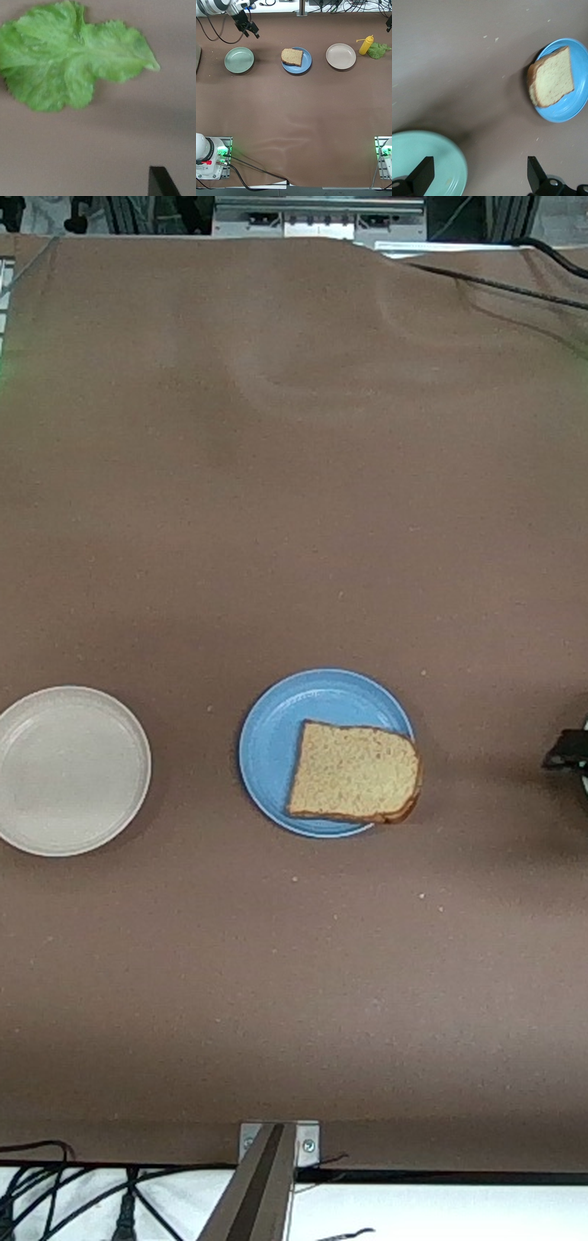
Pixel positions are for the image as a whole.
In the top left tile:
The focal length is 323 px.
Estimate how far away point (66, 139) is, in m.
0.368
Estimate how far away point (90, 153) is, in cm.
37.0
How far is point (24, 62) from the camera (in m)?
0.325
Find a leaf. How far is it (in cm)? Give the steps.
Position in the image: (68, 55)
Opposite edges: (5, 83), (125, 24)
Span in the image = √((125 - 5)² + (83 - 24)²) = 134 px
Real span ≈ 13.8 cm
Depth = focal length · real span / span in the image = 323 · 13.8 / 134 = 33.3 cm
